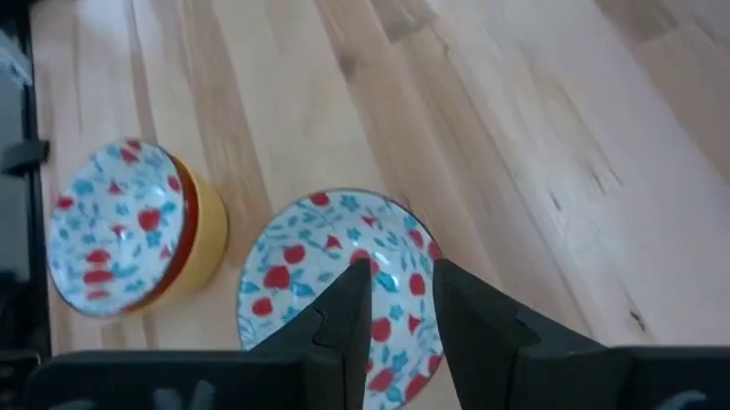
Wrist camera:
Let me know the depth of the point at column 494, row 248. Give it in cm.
~23.0 cm
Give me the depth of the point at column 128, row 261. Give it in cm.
~28.7 cm
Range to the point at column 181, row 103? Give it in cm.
~33.4 cm
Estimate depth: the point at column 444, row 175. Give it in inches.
~9.8 in
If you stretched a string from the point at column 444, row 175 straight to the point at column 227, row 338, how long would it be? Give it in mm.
~194 mm
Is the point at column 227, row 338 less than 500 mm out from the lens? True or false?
true
